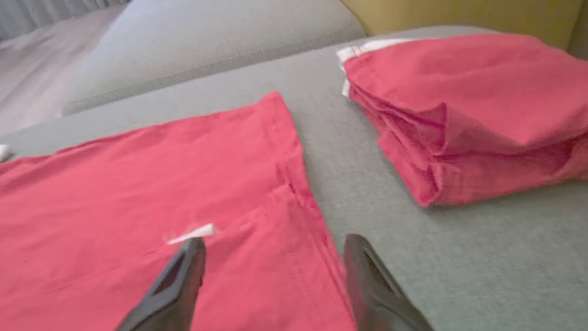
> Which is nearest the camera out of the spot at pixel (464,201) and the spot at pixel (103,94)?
The spot at pixel (464,201).
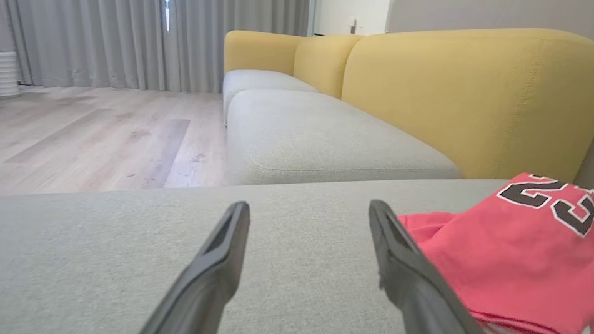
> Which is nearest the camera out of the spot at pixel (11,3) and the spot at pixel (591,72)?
The spot at pixel (591,72).
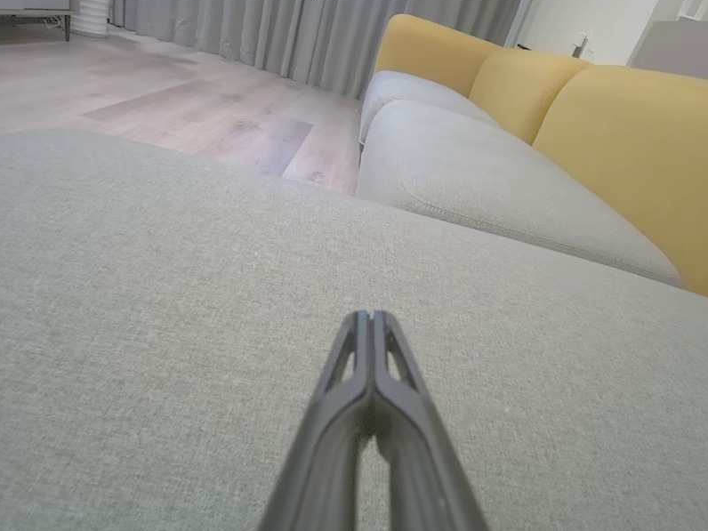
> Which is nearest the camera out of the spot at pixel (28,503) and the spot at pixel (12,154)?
The spot at pixel (28,503).
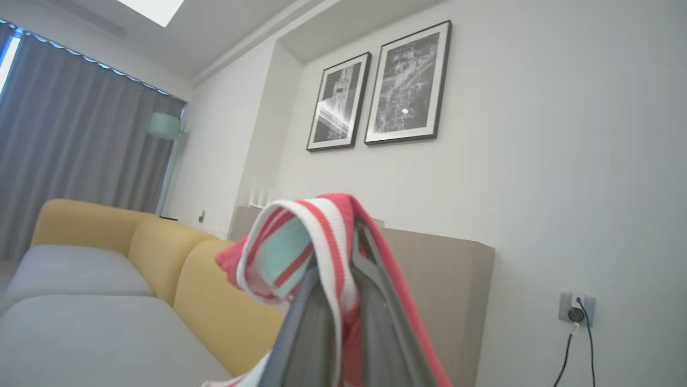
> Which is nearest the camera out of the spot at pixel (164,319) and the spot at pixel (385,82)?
The spot at pixel (164,319).
